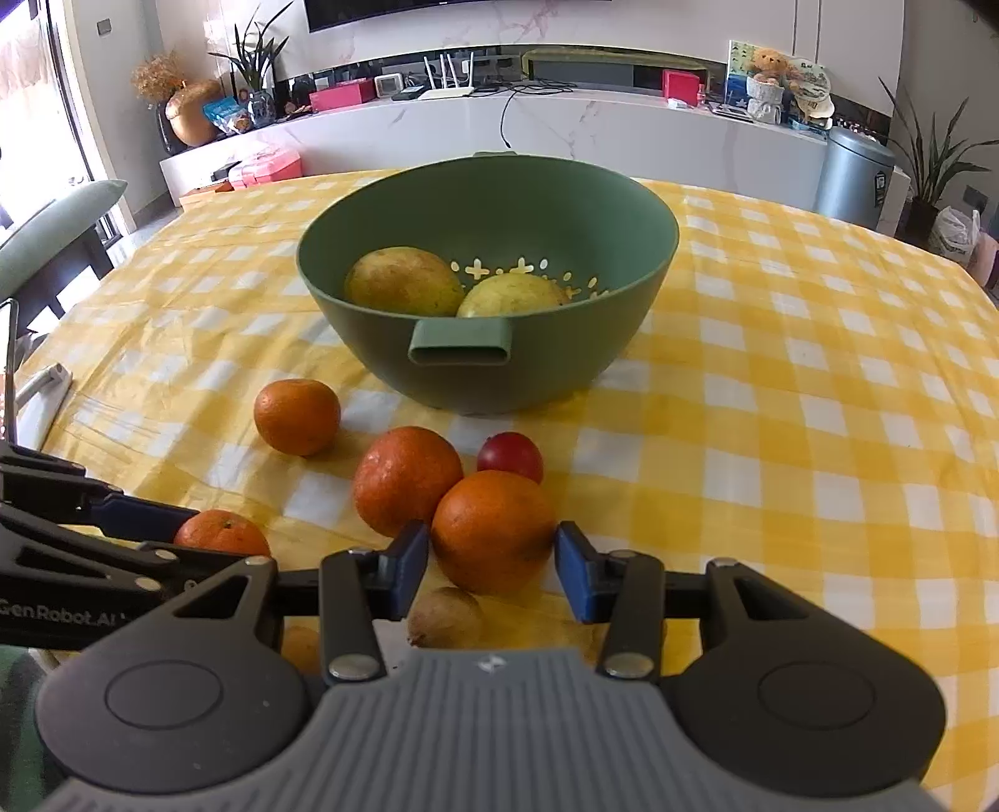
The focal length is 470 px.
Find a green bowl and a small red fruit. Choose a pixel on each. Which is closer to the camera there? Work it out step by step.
Green bowl: pixel (584, 227), depth ≈ 28.4 cm
Small red fruit: pixel (511, 452), depth ≈ 19.3 cm
Compare the depths: 19.3 < 28.4
Closer to the camera: small red fruit
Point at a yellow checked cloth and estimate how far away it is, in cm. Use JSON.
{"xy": [796, 415], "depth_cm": 22.1}
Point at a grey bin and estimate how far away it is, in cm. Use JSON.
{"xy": [851, 204], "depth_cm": 103.0}
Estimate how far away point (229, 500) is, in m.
0.209
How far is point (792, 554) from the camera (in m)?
0.170
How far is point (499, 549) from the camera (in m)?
0.137
